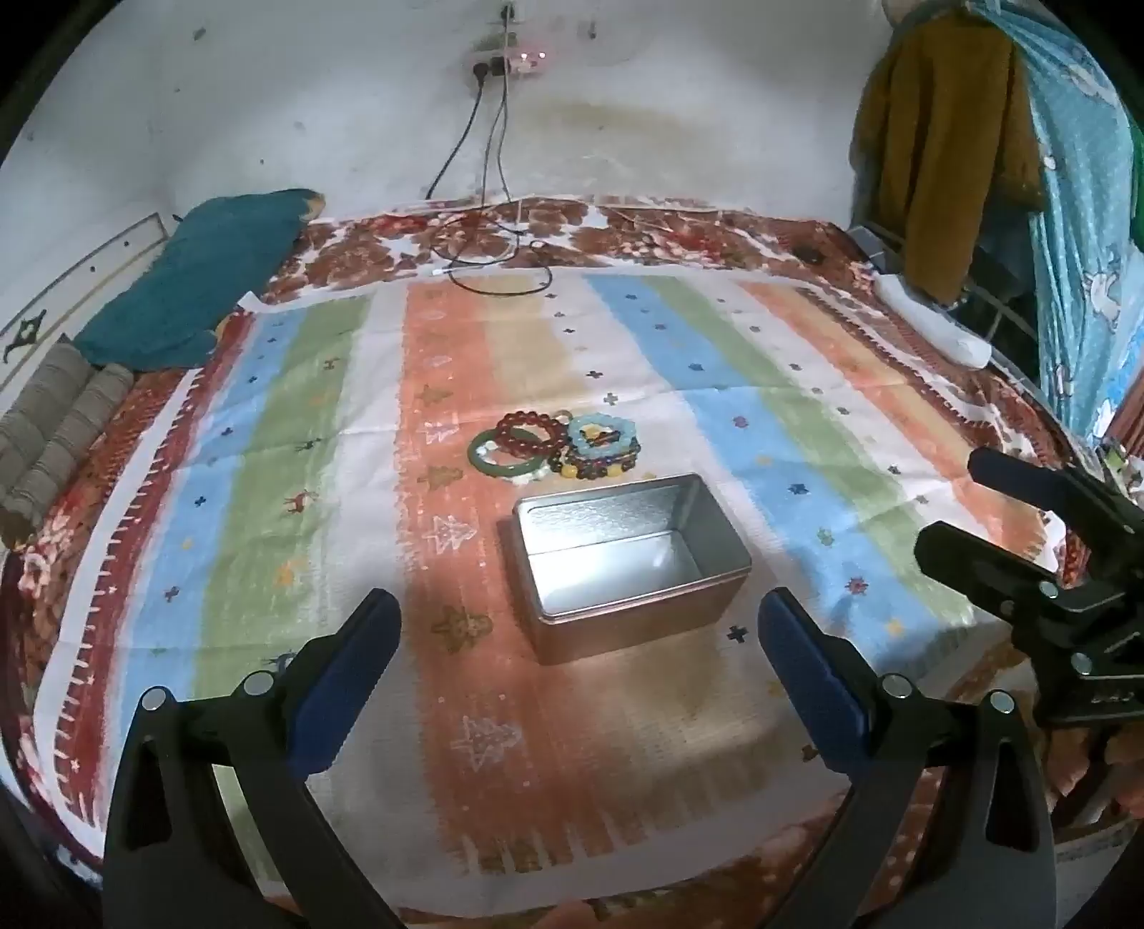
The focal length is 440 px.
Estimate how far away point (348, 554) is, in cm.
31.2
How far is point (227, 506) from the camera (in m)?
0.329
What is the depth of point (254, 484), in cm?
35.1
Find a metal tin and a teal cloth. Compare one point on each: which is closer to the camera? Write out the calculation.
Metal tin: at (621, 566), depth: about 33.4 cm
Teal cloth: at (232, 243), depth: about 58.9 cm
Depths: 33.4 < 58.9
Closer to the camera: metal tin
